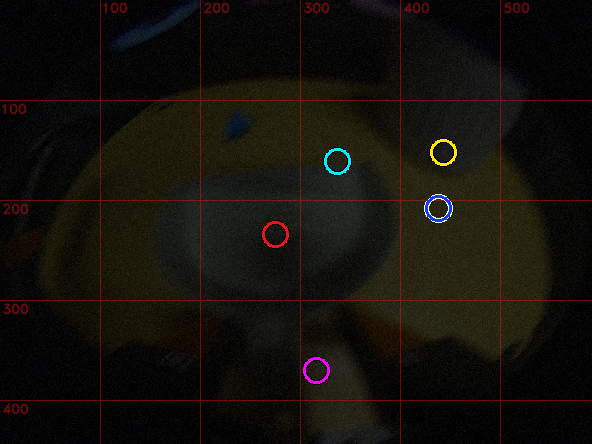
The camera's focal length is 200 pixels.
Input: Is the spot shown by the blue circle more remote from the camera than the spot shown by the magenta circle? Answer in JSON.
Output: {"estimate": true}
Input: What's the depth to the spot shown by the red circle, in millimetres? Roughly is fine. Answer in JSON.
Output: {"estimate_mm": 165}
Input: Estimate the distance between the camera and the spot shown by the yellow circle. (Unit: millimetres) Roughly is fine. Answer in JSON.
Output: {"estimate_mm": 175}
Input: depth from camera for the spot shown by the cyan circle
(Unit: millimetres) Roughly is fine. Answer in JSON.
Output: {"estimate_mm": 217}
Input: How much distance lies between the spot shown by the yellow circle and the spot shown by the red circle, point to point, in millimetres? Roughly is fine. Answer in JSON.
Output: {"estimate_mm": 227}
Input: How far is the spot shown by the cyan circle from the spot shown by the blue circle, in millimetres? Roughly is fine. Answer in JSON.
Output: {"estimate_mm": 137}
